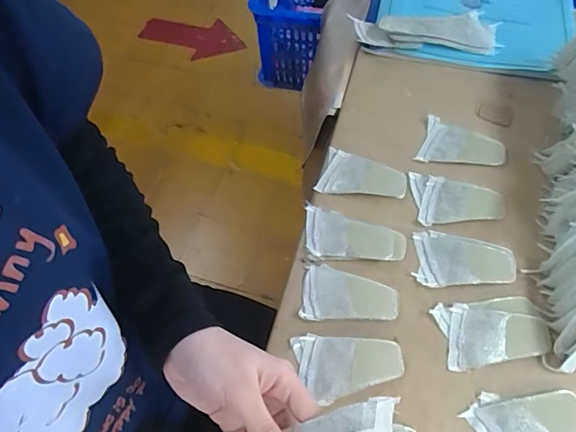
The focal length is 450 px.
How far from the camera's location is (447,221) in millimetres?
492

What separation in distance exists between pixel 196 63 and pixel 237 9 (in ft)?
0.892

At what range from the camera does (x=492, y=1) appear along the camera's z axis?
25.66 inches

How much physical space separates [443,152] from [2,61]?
44.7 cm

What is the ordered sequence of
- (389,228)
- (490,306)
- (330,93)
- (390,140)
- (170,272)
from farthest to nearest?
(330,93)
(390,140)
(389,228)
(490,306)
(170,272)

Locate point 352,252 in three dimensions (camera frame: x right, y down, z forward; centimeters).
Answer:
(6.6, 3.7, 46.6)

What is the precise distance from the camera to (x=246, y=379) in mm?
307

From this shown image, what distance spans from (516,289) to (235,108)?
121.3cm

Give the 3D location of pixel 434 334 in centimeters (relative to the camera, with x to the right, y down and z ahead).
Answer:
(13.9, 11.2, 43.1)

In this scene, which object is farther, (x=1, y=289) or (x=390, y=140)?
(x=390, y=140)

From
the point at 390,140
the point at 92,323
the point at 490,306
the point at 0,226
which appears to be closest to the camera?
the point at 0,226

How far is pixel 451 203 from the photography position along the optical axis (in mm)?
501

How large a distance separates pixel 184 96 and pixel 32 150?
136.1 cm

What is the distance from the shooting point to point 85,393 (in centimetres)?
32.0

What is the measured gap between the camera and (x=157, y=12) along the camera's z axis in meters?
1.876

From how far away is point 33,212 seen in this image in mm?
253

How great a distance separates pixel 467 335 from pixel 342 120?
302 millimetres

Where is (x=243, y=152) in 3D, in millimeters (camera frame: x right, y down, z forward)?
(-141, -202, 1435)

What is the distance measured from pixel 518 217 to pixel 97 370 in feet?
1.441

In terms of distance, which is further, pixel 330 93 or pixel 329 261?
pixel 330 93

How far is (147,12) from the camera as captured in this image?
189.8cm

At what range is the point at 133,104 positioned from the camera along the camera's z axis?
5.136 feet

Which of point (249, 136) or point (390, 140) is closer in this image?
point (390, 140)
